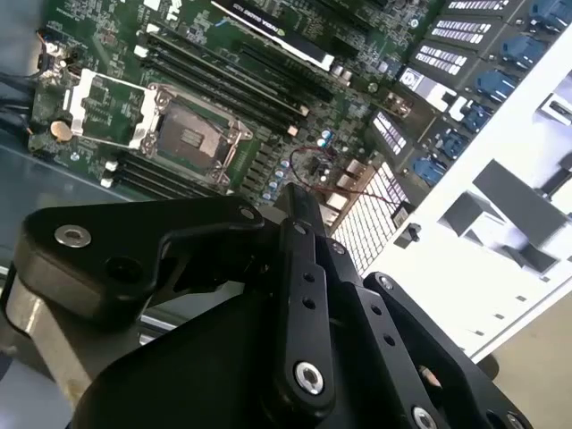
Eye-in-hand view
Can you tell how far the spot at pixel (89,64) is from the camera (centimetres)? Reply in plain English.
Seen from the camera, the spot at pixel (89,64) lies at a depth of 30.9 cm.
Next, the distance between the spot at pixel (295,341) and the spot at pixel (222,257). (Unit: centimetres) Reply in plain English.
The real-world distance between the spot at pixel (295,341) and the spot at pixel (222,257) is approximately 4.3 cm.
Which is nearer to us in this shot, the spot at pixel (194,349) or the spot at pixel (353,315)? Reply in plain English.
From the camera's viewpoint, the closer of the spot at pixel (194,349) and the spot at pixel (353,315) is the spot at pixel (194,349).
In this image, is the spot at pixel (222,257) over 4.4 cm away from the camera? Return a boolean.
true
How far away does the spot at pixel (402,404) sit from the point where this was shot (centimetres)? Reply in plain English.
The estimated depth of the spot at pixel (402,404) from the camera is 6.4 cm.
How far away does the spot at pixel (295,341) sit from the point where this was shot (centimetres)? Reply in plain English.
Along the camera's viewing axis, the spot at pixel (295,341) is 6.7 cm out.
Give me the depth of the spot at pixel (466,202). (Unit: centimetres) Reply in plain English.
Seen from the camera, the spot at pixel (466,202) lies at a depth of 38.6 cm.
